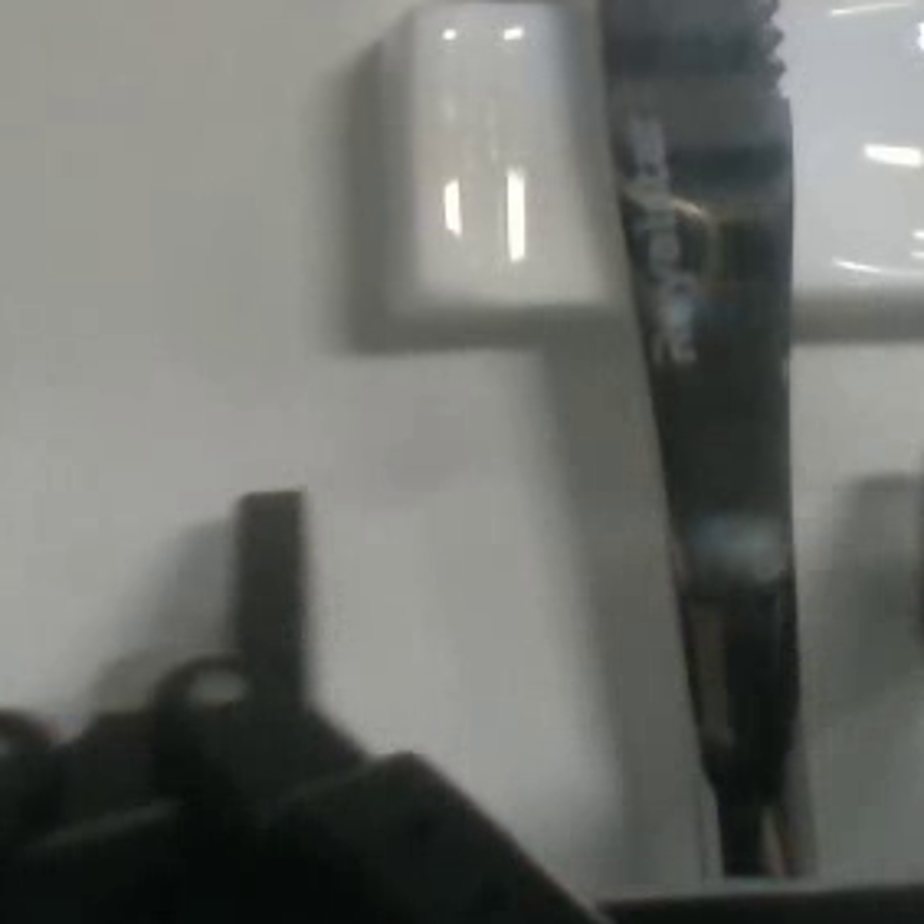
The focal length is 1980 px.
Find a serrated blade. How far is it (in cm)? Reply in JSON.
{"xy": [696, 113], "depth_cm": 19.3}
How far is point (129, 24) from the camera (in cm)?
21.8
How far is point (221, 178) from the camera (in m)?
0.215
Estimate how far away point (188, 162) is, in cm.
21.5
